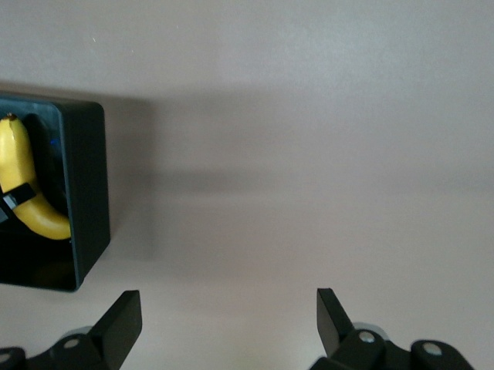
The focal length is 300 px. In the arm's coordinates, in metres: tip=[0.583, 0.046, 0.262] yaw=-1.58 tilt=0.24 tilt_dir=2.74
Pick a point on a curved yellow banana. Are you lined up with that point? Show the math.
Curved yellow banana: pixel (36, 213)
Where the gripper would land: (256, 166)
Error right in the picture ≈ -0.308 m
Error up in the picture ≈ -0.063 m
Picture right, in the arm's axes = (cos(yaw), sin(yaw)) = (cos(-1.58), sin(-1.58)) = (-0.009, -1.000)
Picture up, in the arm's axes = (-sin(yaw), cos(yaw)) = (1.000, -0.009)
Move = error right × picture right + error up × picture up = -0.308 × (-0.009, -1.000) + (-0.063) × (1.000, -0.009) = (-0.060, 0.309) m
New position = tip + move = (0.583, 0.046) + (-0.060, 0.309) = (0.523, 0.355) m
Distance to move = √((-0.060)² + 0.309²) = 0.315 m
Lined up (within 0.02 m)? 0.315 ≥ 0.02, so no
